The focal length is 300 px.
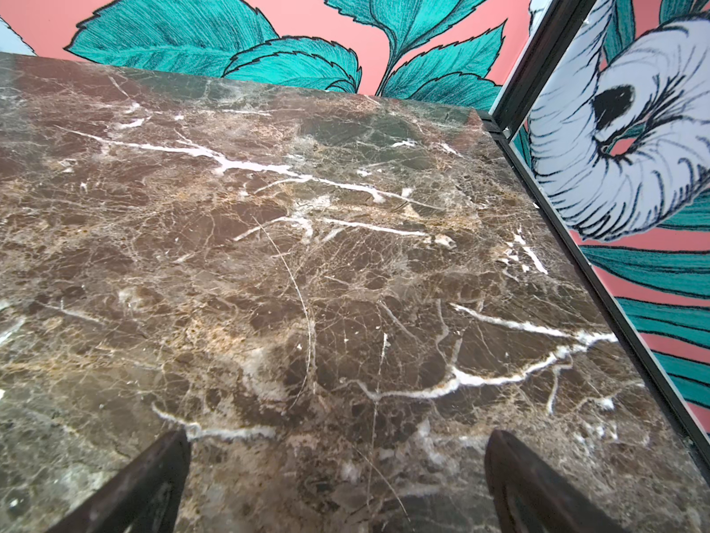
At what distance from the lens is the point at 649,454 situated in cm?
17.2

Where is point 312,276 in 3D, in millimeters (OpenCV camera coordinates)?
(-29, 7, 198)

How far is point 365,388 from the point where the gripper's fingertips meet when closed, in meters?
0.072

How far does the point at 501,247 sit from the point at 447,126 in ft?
0.549

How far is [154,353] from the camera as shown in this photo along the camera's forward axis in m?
0.150

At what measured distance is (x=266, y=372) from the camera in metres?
0.156

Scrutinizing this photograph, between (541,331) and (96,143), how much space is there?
0.364 metres

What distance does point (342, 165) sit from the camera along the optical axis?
276mm

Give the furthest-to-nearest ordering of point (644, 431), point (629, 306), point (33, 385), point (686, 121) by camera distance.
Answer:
point (629, 306), point (686, 121), point (644, 431), point (33, 385)

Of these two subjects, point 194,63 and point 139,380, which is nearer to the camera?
point 139,380

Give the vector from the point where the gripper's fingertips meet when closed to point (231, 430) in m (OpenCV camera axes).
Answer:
(-0.052, 0.020, 0.045)

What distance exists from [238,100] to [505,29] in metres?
0.320

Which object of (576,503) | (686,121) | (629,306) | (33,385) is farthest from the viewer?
(629,306)

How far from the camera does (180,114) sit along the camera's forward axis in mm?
277

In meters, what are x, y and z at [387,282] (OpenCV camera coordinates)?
(0.021, 0.011, 0.207)

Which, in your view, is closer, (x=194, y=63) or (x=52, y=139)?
(x=52, y=139)

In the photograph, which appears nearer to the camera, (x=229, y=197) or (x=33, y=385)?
(x=33, y=385)

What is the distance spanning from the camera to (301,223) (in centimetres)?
22.4

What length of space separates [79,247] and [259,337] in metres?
0.130

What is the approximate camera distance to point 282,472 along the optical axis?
0.433 ft

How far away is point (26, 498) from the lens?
10.8 centimetres

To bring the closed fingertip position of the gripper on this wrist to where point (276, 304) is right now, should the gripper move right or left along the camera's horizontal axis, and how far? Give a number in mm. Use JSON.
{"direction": "left", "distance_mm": 42}

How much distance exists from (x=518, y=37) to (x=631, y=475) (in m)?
0.424

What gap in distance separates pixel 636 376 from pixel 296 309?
0.219 m

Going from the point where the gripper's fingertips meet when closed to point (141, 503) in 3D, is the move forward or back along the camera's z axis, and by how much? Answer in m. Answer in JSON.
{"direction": "back", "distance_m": 0.027}

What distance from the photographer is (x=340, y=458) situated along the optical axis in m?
0.140

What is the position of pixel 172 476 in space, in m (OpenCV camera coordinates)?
(-0.051, 0.055, 0.078)
